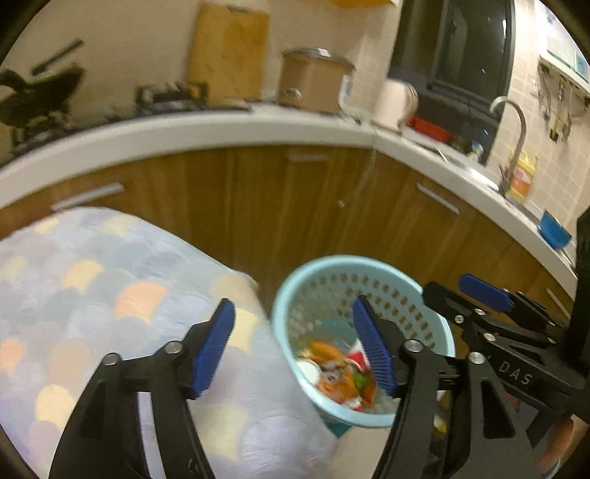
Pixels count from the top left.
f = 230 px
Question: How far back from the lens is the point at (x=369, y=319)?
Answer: 3.7 in

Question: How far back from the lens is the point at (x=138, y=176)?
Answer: 12.4 in

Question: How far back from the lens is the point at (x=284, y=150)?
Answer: 19.3 in

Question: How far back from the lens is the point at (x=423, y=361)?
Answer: 2.4 in

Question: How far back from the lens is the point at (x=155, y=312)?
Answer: 6.8 in

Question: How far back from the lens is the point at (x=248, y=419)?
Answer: 4.9 in

